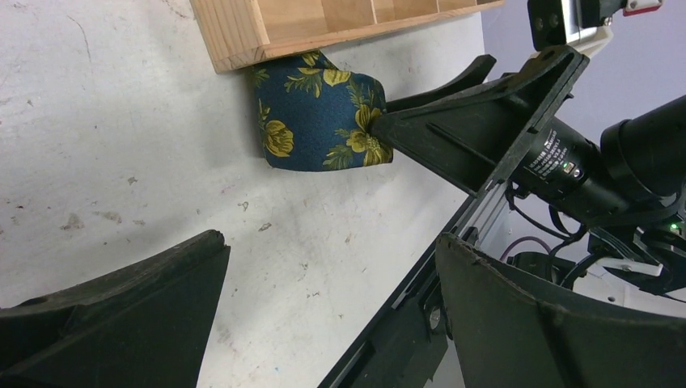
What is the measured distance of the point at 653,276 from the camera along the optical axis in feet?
0.868

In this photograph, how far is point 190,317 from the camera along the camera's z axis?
0.114 metres

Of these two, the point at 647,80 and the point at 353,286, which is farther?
the point at 647,80

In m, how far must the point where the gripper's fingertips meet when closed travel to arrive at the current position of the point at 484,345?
0.073

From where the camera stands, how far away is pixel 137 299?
8.5 centimetres

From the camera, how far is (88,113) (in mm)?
165

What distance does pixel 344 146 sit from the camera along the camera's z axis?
0.698 ft

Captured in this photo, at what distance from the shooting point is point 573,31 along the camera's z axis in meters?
0.232

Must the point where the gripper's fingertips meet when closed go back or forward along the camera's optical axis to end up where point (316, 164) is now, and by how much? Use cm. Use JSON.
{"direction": "forward", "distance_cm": 6.2}

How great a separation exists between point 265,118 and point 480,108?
0.431 feet

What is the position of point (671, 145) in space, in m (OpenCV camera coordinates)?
(0.198, -0.031, 0.207)

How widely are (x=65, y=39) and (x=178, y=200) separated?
91mm

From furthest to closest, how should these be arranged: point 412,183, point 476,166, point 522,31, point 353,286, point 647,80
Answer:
1. point 522,31
2. point 647,80
3. point 412,183
4. point 353,286
5. point 476,166

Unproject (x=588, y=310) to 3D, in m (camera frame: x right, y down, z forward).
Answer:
(0.048, 0.022, 0.067)

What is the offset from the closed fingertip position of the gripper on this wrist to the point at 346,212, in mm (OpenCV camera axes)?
(10, -4, 170)

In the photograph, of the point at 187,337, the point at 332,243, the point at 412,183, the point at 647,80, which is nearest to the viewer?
the point at 187,337

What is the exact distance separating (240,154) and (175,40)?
0.075 m

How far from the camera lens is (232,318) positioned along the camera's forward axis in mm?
233

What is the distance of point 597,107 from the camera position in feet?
1.857

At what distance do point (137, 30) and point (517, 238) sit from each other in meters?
0.769

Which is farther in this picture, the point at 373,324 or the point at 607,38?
the point at 373,324

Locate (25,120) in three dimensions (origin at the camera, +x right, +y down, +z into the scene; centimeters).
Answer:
(-13.5, -3.4, 14.8)

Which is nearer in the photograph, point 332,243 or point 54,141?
point 54,141

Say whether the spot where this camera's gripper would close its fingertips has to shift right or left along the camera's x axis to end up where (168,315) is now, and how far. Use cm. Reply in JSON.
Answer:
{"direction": "left", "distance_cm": 4.5}

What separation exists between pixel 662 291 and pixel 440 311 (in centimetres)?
25.1

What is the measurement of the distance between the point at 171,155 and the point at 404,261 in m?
0.288

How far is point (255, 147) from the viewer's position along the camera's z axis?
0.240 meters
